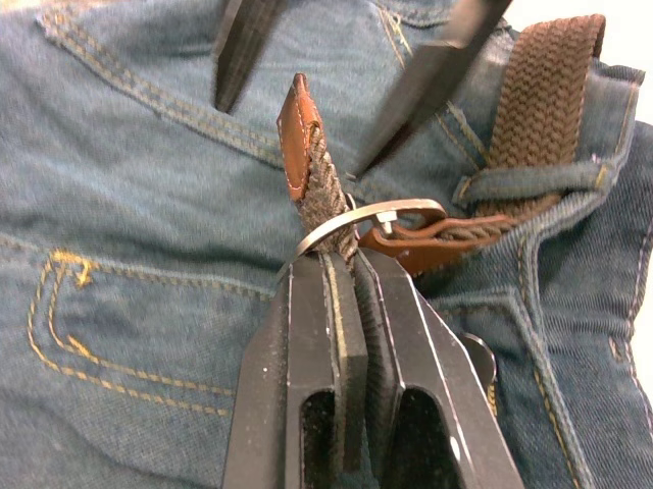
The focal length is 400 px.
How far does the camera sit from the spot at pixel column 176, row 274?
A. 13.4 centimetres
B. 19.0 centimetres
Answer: A. 13.4 centimetres
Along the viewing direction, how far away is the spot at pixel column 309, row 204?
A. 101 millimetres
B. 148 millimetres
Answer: A. 101 millimetres
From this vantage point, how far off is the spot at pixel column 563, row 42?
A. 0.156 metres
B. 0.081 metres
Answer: A. 0.156 metres
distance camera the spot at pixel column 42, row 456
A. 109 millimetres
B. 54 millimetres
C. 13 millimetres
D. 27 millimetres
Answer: A. 109 millimetres
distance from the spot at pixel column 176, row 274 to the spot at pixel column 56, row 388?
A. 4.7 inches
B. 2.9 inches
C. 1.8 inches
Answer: C. 1.8 inches
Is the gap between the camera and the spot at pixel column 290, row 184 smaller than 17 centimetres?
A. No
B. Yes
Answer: B. Yes
